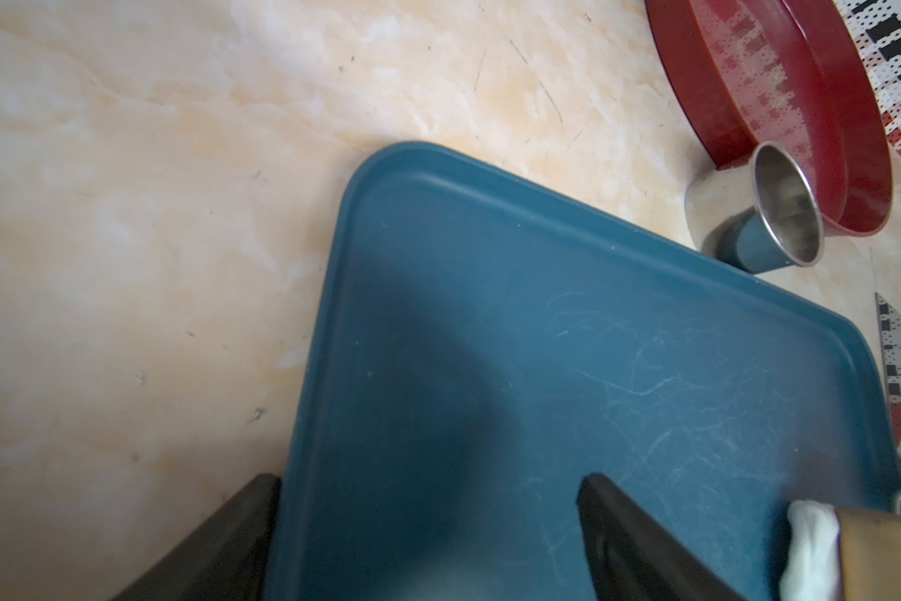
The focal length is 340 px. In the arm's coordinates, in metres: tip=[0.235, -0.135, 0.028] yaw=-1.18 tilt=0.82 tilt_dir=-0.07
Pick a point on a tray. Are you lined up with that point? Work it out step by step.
Tray: at (489, 343)
Spot straight below the gripper: (406, 482)
Error right in the picture ≈ 0.032 m
Error up in the picture ≈ 0.043 m
Picture right, in the arm's axes = (cos(yaw), sin(yaw)) = (cos(-1.18), sin(-1.18)) = (0.381, -0.925)
Picture up, in the arm's axes = (-sin(yaw), cos(yaw)) = (0.925, 0.381)
Move = error right × picture right + error up × picture up = 0.032 × (0.381, -0.925) + 0.043 × (0.925, 0.381) = (0.052, -0.013) m
Target = tip + move = (0.235, -0.135) + (0.052, -0.013) = (0.287, -0.148) m
Distance to move = √(0.052² + (-0.013)²) = 0.054 m
Lined up (within 0.02 m)? 0.054 ≥ 0.02, so no
